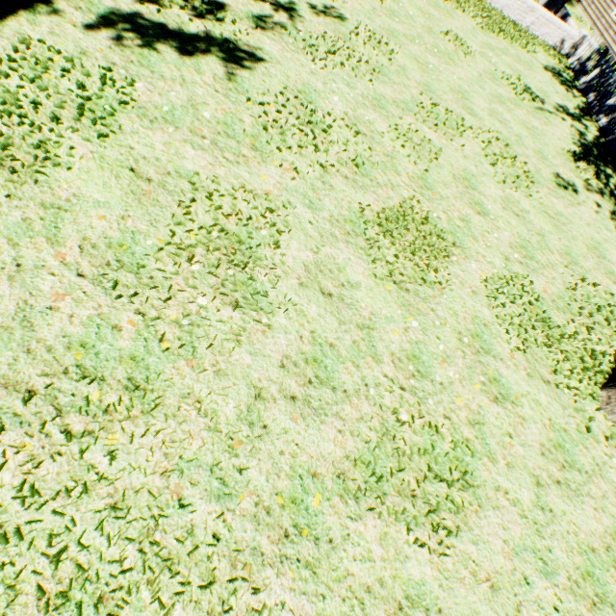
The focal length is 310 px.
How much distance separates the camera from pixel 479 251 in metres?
5.98

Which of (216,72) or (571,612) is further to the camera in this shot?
(216,72)

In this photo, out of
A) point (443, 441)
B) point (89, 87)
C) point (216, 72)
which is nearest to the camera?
point (443, 441)

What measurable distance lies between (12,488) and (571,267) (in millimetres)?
9725

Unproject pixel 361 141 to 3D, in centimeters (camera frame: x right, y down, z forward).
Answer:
(107, -335, 618)

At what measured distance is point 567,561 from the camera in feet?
12.6

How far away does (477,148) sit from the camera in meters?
7.84

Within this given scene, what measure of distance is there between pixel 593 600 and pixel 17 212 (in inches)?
317

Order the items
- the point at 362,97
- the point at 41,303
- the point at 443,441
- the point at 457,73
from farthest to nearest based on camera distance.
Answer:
the point at 457,73, the point at 362,97, the point at 443,441, the point at 41,303

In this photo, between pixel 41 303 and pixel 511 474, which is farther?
pixel 511 474

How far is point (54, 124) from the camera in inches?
155

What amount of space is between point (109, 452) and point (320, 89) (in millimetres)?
7208

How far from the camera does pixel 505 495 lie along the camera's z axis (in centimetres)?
394

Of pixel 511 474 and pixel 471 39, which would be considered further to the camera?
pixel 471 39

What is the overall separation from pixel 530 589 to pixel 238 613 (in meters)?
3.35

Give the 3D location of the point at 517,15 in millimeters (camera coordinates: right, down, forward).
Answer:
(10063, -14041, 14805)

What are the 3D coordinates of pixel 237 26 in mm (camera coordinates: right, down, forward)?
(-1462, -5820, 6367)

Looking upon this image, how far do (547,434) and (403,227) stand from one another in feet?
12.8

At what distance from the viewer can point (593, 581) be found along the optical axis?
3852mm

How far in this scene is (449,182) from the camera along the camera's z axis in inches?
263

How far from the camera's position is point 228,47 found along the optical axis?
5.88 metres

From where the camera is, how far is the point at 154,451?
9.36ft

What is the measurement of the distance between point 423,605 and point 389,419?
178 centimetres
